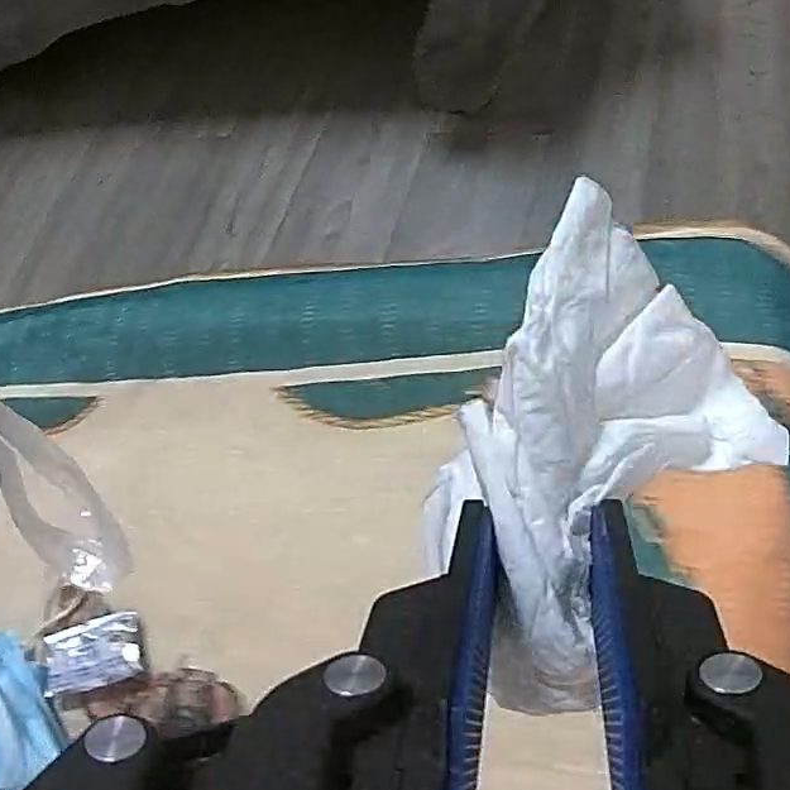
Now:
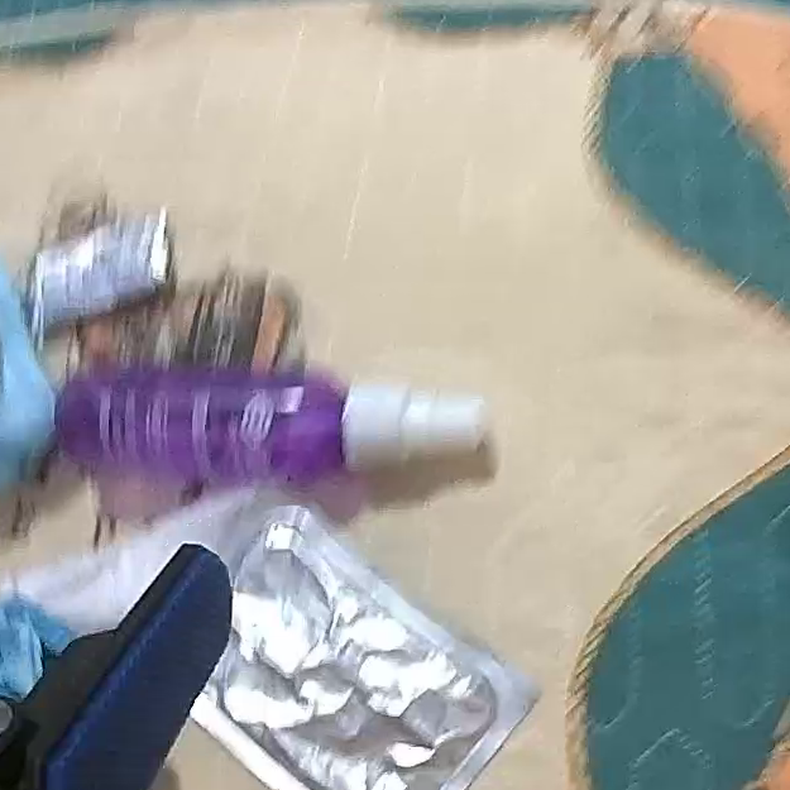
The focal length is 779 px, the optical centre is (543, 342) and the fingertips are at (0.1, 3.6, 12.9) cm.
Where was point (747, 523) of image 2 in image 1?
out of view
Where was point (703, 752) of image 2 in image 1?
out of view
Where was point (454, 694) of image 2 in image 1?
out of view
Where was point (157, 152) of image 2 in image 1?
[123, 540]
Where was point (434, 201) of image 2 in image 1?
[345, 607]
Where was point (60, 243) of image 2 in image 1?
[56, 629]
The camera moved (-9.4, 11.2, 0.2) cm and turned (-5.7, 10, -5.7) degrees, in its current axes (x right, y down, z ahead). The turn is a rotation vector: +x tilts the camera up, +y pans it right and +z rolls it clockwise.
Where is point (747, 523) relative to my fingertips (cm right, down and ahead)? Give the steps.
Match in image 1: out of view, so can't triangulate
Depth ~ 21.0 cm
Right of the camera ~ 5.8 cm
Down from the camera ~ 5.1 cm
From the fingertips = (right, down, depth) - fingertips = (5.8, 5.1, 21.0) - (0.1, 3.6, 12.9) = (5.7, 1.5, 8.1) cm
If I closed now, would that point be between the fingertips? no
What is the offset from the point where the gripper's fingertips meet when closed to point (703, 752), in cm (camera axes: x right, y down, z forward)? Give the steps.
Match in image 1: out of view, so can't triangulate
Depth ~ 18.3 cm
Right of the camera ~ 4.3 cm
Down from the camera ~ 10.9 cm
From the fingertips = (right, down, depth) - fingertips = (4.3, 10.9, 18.3) - (0.1, 3.6, 12.9) = (4.2, 7.3, 5.4) cm
If I closed now, would that point be between the fingertips? no
